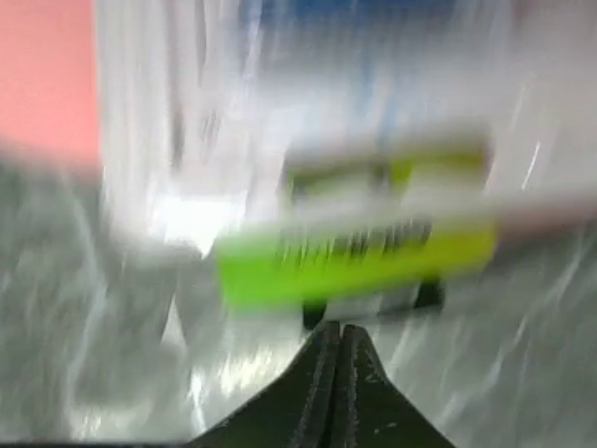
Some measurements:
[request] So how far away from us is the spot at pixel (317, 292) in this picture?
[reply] 22.5 cm
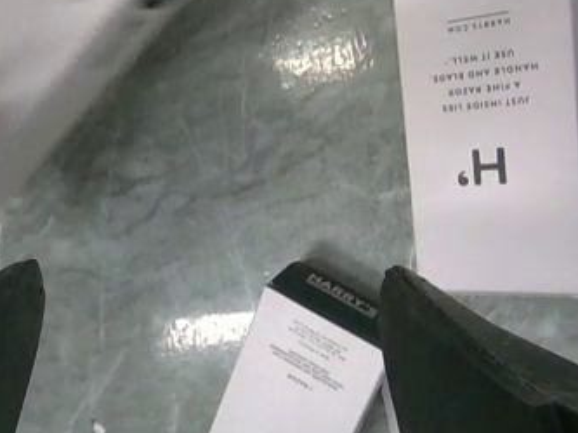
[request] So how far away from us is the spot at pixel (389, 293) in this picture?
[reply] 14.0 cm
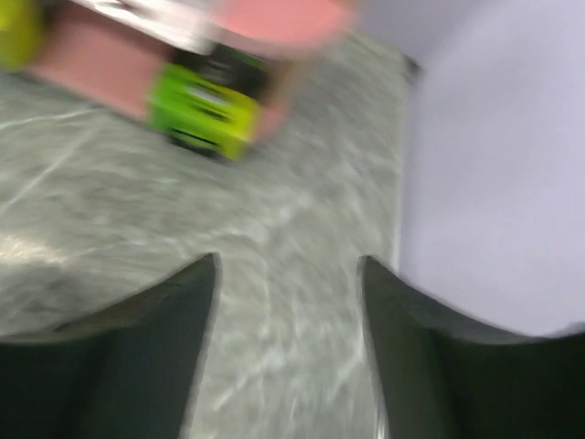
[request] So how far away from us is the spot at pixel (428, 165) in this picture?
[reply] 53.1 cm
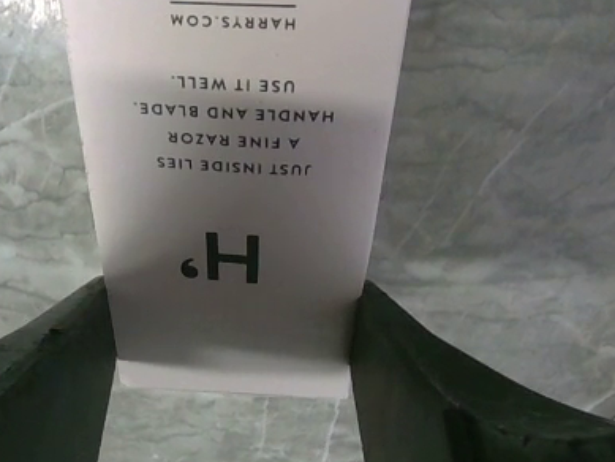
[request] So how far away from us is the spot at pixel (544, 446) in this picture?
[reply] 4.9 cm
